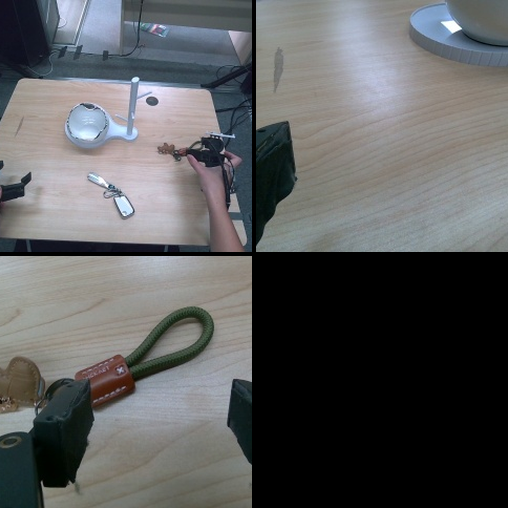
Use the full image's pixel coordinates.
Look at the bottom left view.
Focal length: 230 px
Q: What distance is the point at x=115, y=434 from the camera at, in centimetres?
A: 14.0
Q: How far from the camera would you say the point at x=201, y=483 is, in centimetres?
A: 12.5
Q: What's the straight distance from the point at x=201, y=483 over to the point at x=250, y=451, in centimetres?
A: 5.6
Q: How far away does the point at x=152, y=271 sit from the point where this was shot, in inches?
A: 6.8
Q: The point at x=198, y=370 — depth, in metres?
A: 0.145
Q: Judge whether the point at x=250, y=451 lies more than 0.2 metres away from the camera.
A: No
